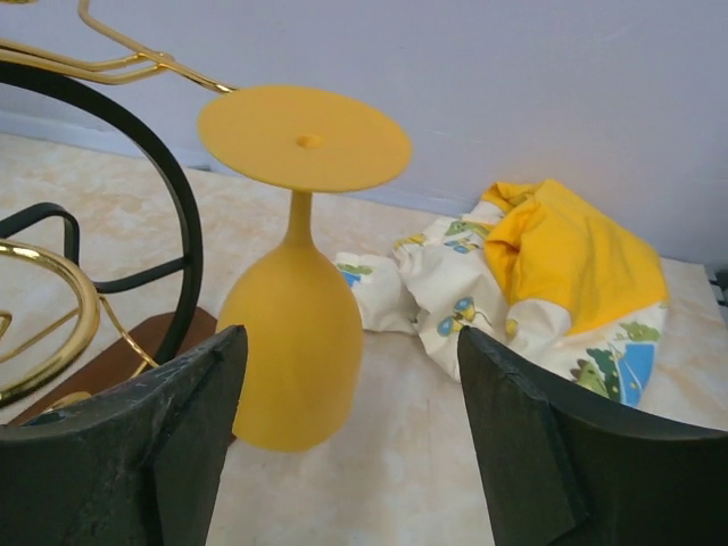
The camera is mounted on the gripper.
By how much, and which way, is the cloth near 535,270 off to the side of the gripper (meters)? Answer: Something like 0.134 meters to the right.
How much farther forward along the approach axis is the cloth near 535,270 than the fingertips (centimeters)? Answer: Roughly 14.1 centimeters.
